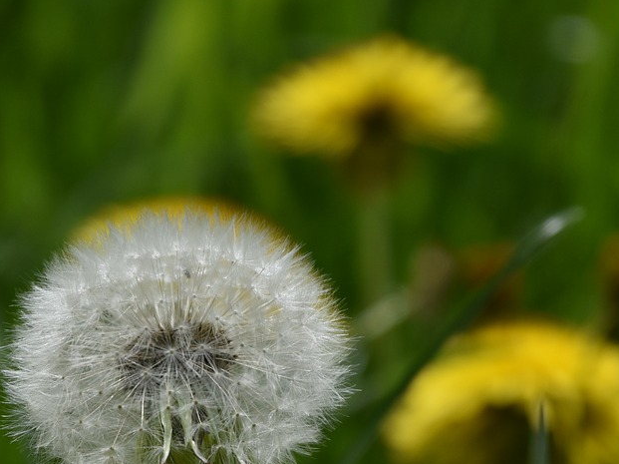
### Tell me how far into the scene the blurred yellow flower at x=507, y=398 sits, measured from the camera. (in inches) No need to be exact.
13

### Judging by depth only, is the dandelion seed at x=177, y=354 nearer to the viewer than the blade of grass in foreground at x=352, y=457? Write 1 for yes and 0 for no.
1

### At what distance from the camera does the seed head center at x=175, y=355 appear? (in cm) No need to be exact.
22

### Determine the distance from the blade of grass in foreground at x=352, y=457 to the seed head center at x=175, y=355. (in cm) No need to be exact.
5

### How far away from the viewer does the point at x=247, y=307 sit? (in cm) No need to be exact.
23

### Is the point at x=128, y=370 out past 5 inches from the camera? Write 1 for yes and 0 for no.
1

